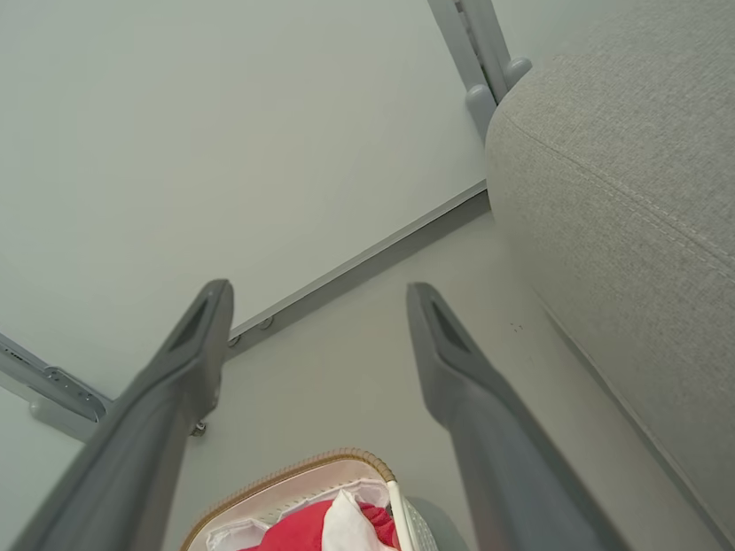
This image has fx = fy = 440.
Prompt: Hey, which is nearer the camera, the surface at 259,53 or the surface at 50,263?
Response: surface at 259,53

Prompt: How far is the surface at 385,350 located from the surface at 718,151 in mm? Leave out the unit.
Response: 549

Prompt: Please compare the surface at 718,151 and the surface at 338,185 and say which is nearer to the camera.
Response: surface at 718,151

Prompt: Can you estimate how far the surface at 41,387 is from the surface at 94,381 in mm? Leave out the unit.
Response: 112

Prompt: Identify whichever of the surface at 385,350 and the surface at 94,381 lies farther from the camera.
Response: surface at 94,381

